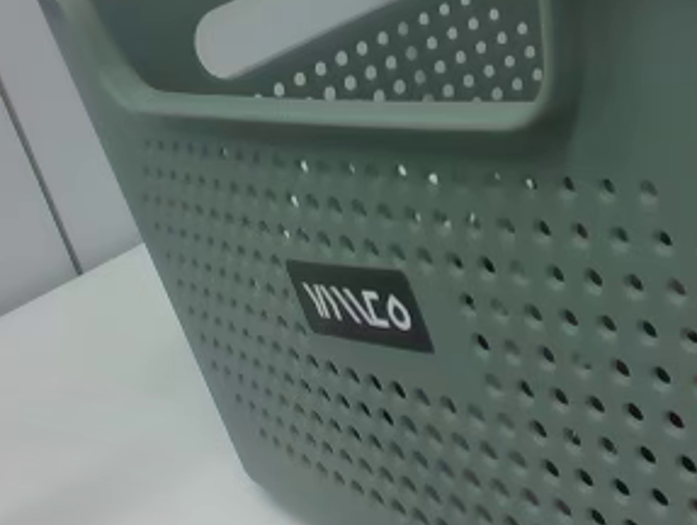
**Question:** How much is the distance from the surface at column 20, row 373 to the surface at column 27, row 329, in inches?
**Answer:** My estimate is 2.3 in.

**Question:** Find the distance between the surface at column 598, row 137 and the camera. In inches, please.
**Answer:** Close to 10.6 in.

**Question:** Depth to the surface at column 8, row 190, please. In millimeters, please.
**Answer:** Looks like 811 mm.

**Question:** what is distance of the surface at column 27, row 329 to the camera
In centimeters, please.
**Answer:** Somewhere near 77.3 cm.

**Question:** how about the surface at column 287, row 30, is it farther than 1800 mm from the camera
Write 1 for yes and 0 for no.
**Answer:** 0

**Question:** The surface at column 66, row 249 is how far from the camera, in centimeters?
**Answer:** Around 83.4 cm.

